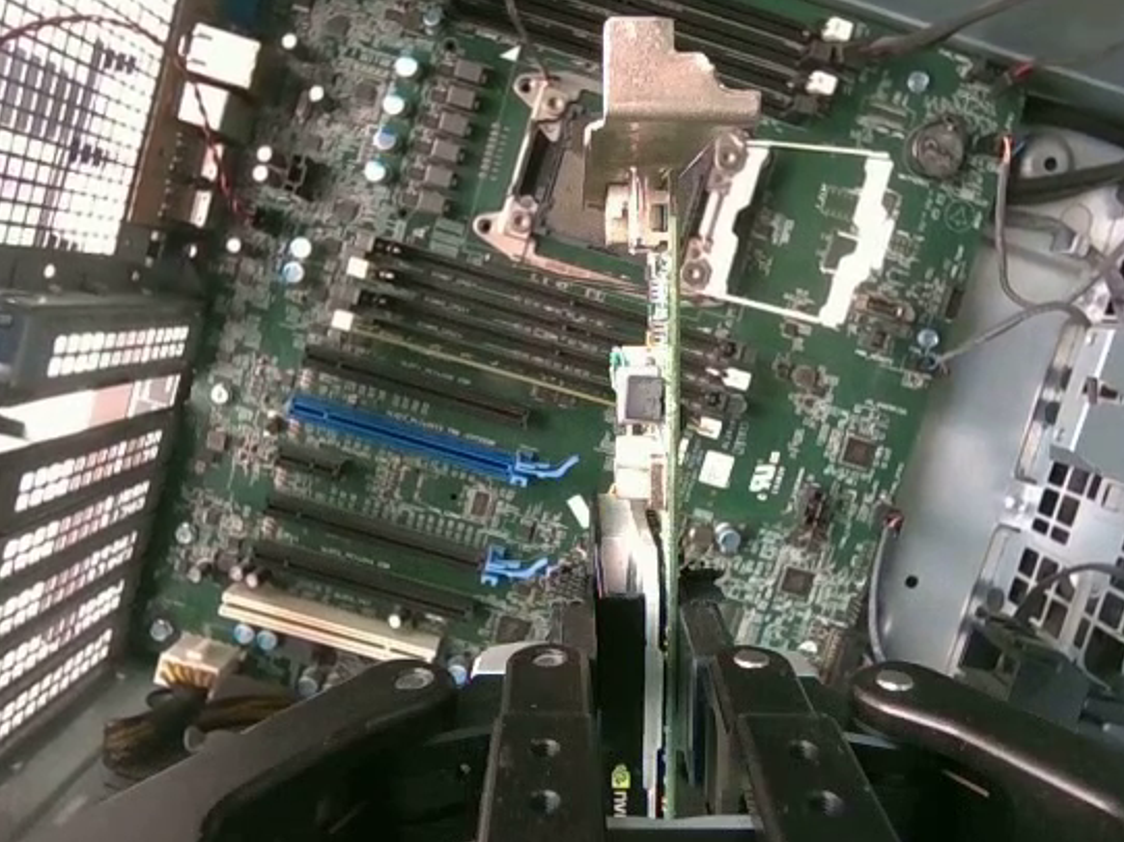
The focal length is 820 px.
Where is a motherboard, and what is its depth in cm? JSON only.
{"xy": [419, 384], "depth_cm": 32.0}
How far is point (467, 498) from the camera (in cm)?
32.8
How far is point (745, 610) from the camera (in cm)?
33.3
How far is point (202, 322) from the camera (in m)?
0.32
